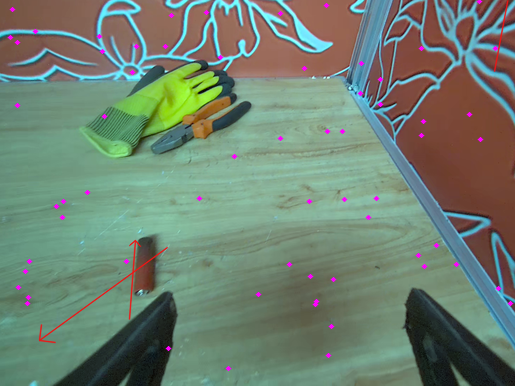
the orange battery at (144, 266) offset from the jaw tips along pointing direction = 3.7 in
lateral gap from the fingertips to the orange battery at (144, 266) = left: 5.5 in
